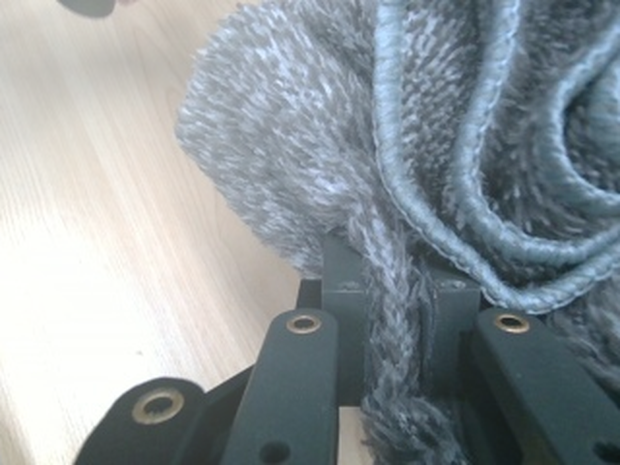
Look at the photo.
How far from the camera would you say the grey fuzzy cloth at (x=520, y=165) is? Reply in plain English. Close to 8.4 cm.
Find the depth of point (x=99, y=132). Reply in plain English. Approximately 22.3 cm.
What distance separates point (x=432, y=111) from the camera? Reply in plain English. Point (x=432, y=111) sits about 8.7 cm away.
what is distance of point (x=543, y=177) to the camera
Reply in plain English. 8.1 cm from the camera.
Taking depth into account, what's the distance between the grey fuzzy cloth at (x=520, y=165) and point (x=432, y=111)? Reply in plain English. Roughly 2.1 cm in a straight line.
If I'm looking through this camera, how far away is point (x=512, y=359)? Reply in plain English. Looks like 6.0 cm.
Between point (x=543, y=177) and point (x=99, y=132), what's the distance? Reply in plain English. It comes to 21.2 cm.
